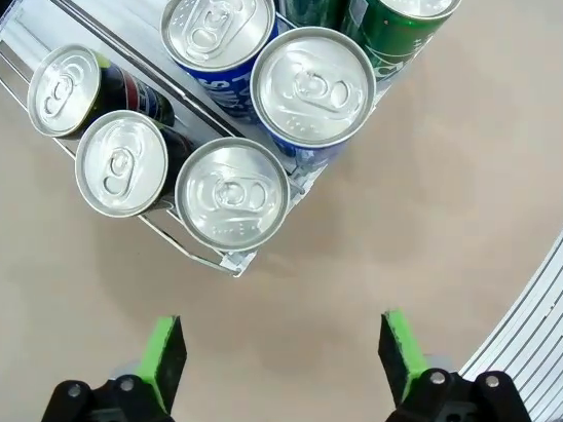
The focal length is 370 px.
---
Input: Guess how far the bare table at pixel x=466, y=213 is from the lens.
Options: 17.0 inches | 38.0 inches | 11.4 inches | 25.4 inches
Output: 11.4 inches
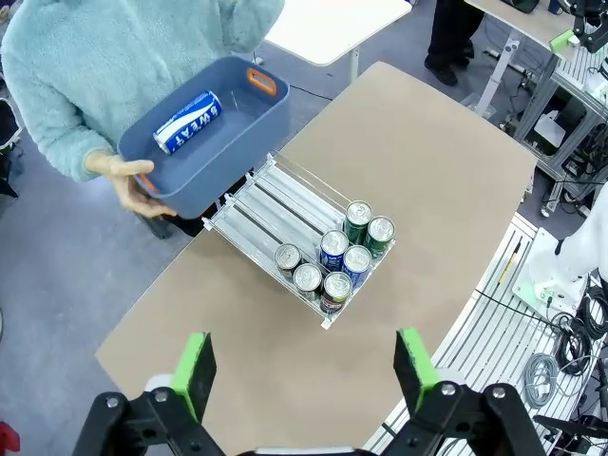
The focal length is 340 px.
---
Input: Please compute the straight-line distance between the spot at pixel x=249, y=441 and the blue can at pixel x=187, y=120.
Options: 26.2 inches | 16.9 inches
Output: 26.2 inches
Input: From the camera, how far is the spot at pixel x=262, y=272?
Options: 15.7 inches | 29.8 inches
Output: 29.8 inches
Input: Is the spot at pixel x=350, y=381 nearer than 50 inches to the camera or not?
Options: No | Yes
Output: Yes
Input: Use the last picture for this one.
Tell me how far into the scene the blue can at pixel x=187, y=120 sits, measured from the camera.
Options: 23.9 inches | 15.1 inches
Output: 23.9 inches
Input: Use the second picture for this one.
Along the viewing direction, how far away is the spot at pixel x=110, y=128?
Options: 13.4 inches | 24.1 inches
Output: 24.1 inches
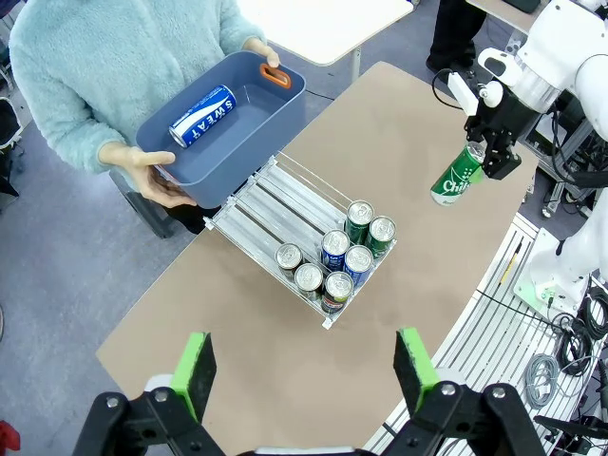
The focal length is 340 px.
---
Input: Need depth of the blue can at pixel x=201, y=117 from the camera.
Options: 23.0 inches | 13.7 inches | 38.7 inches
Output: 23.0 inches
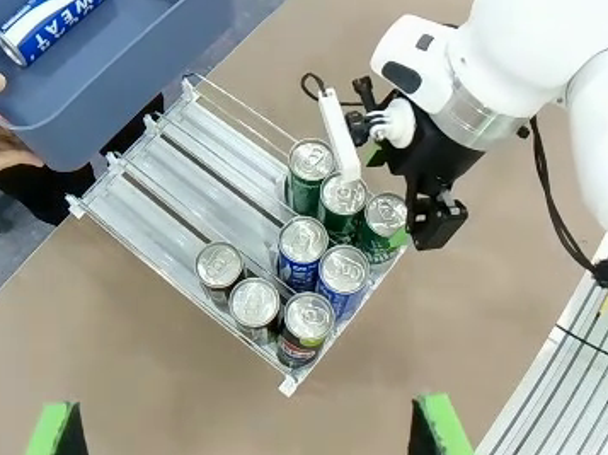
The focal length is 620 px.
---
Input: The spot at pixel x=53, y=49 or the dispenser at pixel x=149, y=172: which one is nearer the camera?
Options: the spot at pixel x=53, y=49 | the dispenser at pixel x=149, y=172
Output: the spot at pixel x=53, y=49
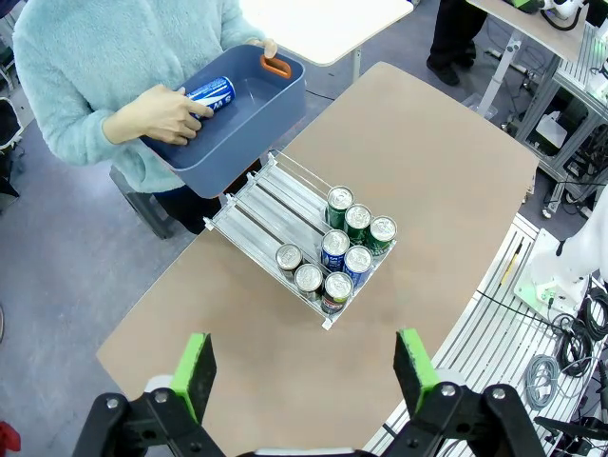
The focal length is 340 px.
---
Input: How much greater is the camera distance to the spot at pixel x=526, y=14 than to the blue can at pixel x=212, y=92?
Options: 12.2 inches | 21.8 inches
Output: 21.8 inches
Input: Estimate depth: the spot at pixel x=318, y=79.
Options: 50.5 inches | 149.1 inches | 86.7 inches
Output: 86.7 inches
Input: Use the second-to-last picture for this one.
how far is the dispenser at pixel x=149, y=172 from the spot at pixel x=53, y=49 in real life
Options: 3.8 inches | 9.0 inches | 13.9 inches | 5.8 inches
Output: 9.0 inches
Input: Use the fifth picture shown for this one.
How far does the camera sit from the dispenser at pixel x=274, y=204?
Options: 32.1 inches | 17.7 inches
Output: 32.1 inches
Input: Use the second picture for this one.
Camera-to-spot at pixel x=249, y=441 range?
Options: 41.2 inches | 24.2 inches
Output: 24.2 inches
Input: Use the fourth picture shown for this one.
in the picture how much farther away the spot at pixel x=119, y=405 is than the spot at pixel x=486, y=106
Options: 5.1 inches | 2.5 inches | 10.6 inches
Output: 10.6 inches
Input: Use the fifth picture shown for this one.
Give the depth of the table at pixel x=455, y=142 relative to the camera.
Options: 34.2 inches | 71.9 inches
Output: 34.2 inches
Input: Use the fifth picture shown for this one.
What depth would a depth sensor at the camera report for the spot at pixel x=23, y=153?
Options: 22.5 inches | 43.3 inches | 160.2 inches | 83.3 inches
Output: 83.3 inches
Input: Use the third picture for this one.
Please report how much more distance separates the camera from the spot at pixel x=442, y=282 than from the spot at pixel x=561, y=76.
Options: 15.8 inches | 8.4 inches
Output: 15.8 inches
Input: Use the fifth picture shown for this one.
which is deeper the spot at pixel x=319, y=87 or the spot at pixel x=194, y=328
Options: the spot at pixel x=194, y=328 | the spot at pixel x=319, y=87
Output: the spot at pixel x=319, y=87
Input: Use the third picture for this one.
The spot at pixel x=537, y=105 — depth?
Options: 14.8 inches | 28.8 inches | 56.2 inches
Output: 14.8 inches
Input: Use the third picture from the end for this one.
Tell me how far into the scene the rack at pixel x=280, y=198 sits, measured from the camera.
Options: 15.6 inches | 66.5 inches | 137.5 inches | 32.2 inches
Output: 32.2 inches
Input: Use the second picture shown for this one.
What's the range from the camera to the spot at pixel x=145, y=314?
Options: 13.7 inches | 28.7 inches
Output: 28.7 inches
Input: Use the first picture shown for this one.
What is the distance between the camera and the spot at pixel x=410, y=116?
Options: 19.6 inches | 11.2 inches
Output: 11.2 inches
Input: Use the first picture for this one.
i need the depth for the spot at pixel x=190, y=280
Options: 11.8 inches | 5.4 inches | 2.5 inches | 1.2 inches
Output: 11.8 inches
